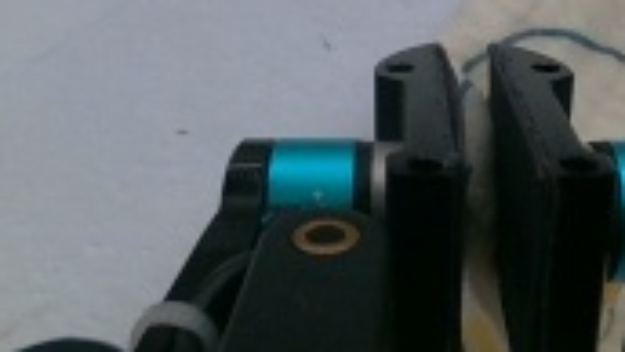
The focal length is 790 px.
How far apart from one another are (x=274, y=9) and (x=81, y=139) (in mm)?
54

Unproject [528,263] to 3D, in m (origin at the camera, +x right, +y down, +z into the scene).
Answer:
(0.022, 0.009, 0.081)

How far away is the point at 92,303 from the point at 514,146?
3.93 inches

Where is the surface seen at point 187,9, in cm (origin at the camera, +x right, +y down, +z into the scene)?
(-3.1, -4.1, 19.5)

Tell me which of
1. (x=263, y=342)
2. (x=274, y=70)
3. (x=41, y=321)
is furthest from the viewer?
(x=274, y=70)

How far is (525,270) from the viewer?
82 millimetres

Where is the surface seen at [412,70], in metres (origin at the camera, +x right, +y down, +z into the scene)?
(0.012, -0.013, 0.095)

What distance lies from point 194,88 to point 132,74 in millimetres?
15

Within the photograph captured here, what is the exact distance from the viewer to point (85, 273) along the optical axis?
0.162 meters

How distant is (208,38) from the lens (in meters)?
0.190

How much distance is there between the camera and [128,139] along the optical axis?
0.581 ft

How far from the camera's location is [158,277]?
161 millimetres

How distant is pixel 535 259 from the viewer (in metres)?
0.079

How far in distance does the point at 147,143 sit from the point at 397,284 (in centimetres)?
10.6

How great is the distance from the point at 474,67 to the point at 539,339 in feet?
0.139

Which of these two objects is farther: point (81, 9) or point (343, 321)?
point (81, 9)

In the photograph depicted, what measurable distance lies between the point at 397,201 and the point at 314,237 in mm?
11

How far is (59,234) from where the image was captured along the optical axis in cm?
16.7

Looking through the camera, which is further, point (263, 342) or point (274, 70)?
point (274, 70)

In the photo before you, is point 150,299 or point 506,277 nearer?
point 506,277

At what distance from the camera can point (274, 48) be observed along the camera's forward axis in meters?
0.186

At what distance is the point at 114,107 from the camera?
7.15 inches

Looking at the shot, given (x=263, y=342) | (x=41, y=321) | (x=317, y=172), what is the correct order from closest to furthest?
(x=263, y=342) → (x=317, y=172) → (x=41, y=321)
